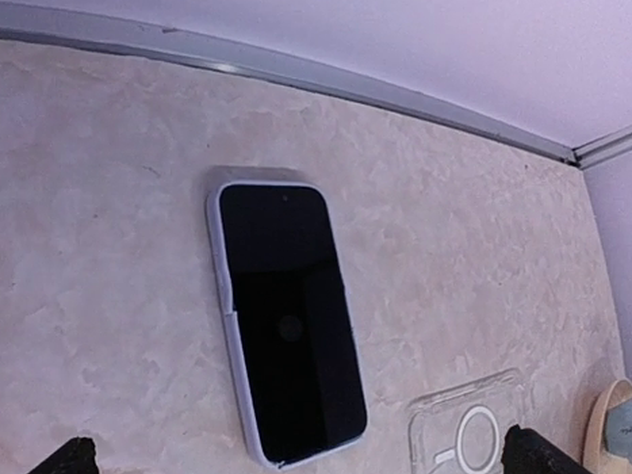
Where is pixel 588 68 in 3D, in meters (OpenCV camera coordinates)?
(0.280, -0.170, 0.416)

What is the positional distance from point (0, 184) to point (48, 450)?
0.12 metres

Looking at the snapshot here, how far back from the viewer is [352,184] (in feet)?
1.04

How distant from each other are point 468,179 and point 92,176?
1.034 feet

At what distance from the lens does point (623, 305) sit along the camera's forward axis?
640 millimetres

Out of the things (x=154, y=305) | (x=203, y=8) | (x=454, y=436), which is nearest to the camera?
(x=154, y=305)

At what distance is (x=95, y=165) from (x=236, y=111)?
0.09 m

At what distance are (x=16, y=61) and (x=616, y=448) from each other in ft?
2.13

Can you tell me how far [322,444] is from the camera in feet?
0.77

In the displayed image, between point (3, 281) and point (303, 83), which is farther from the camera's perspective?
point (303, 83)

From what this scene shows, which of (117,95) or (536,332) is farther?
(536,332)

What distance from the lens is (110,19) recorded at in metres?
0.25

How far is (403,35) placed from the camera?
0.34 metres

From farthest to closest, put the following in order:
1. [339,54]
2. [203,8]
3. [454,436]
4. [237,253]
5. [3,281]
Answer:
[339,54] → [454,436] → [203,8] → [237,253] → [3,281]

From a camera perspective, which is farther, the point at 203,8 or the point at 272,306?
the point at 203,8

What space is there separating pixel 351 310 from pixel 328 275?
34 millimetres

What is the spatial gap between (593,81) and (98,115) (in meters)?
0.49

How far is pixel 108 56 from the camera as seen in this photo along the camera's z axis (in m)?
0.23

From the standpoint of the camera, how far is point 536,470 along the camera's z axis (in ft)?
0.27

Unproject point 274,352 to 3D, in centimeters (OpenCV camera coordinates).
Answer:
(-2.1, 5.8, 23.4)

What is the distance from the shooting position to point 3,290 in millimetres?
174

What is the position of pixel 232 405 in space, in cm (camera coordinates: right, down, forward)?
(-4.1, 8.4, 22.5)

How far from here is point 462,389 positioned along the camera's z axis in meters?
0.33
